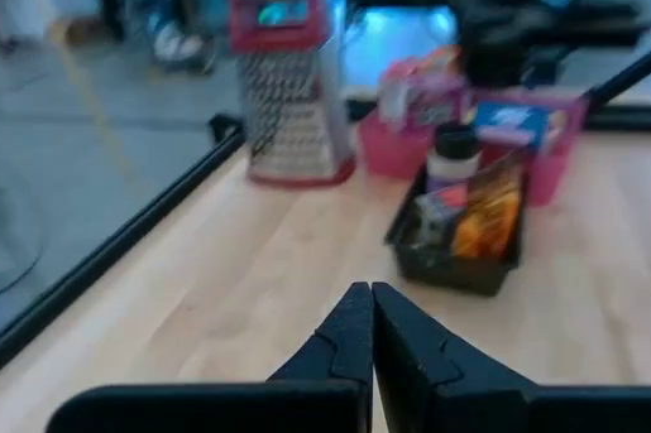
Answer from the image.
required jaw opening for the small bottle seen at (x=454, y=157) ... 4.5 cm.
